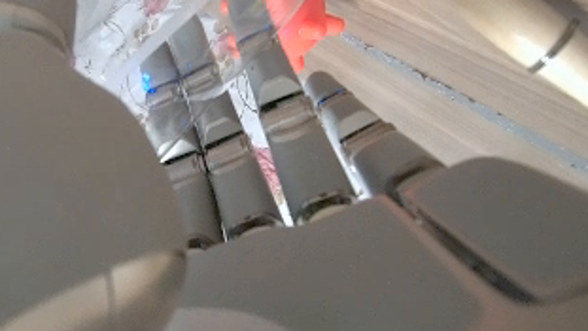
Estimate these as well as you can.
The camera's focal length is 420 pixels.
- Which has the lower depth value, the point at <553, 57> or the point at <547, 154>? Reply in plain English.
- That's the point at <553, 57>.
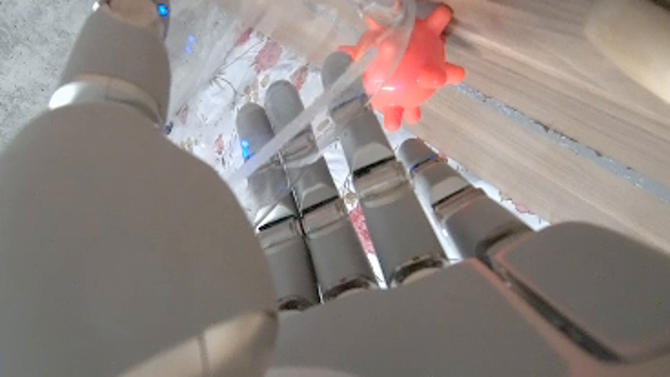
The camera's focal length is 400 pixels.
- Which has the lower depth value, the point at <649, 153> or the point at <665, 53>? Reply in plain English.
- That's the point at <665, 53>.
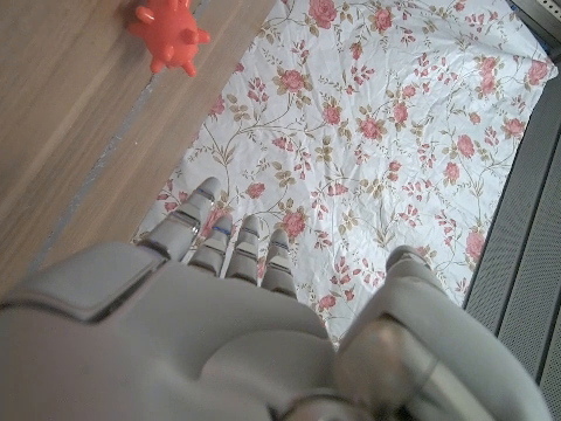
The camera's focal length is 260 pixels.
- Which has the lower depth value, the point at <222, 151> or the floral backdrop at <379, 117>? Reply in plain English.
- That's the point at <222, 151>.
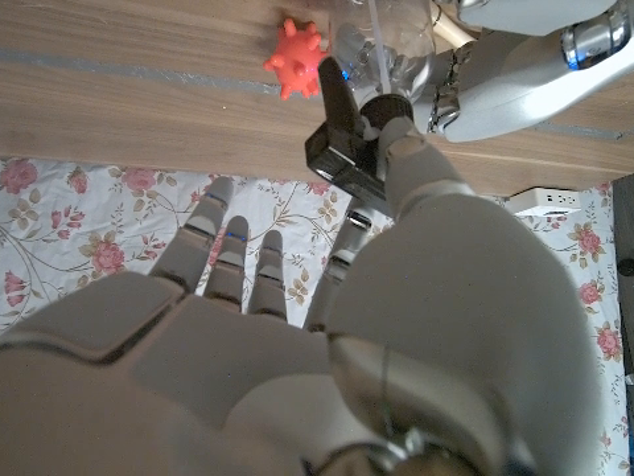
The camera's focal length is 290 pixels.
- Which has the lower depth value, the point at <31, 118> or the point at <577, 209>? Reply in plain English.
- That's the point at <31, 118>.
